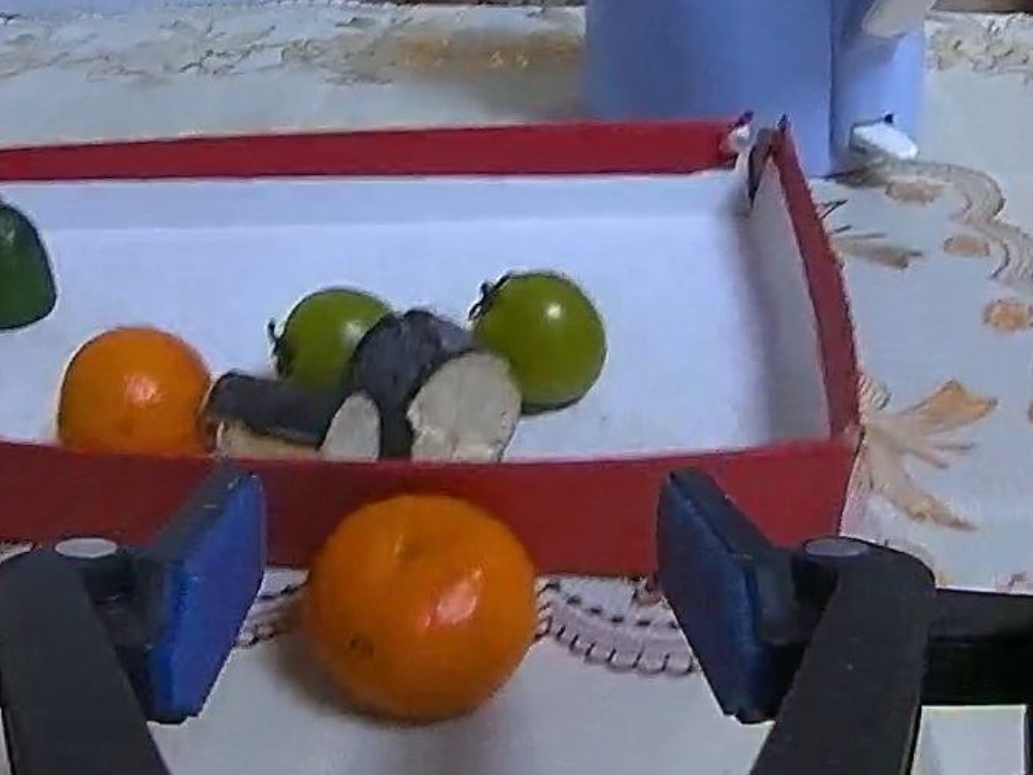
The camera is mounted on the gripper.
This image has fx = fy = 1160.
A grasp on the orange @ (x=418, y=599) requires a jaw opening of about 4.3 cm.
Comparing the green tomato @ (x=539, y=326) and the orange @ (x=418, y=599), the smaller distance from the camera belongs to the orange.
